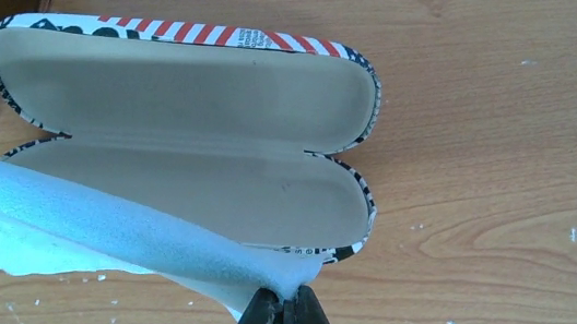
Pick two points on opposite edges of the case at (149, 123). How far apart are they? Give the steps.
Real size ≈ 15.1 cm
Edges: (7, 102), (338, 153)
Apparent size = √((338 − 7)² + (153 − 102)²) = 335 px
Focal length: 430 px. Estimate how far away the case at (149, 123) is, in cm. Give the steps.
Distance from the camera = focal length × real size / apparent size = 430 × 15.1 / 335 = 19.4 cm
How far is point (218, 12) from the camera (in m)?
0.217
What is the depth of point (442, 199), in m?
0.208
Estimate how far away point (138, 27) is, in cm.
16.1
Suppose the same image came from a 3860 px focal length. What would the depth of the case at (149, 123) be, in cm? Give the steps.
Distance from the camera = focal length × real size / apparent size = 3860 × 15.1 / 335 = 174.0 cm
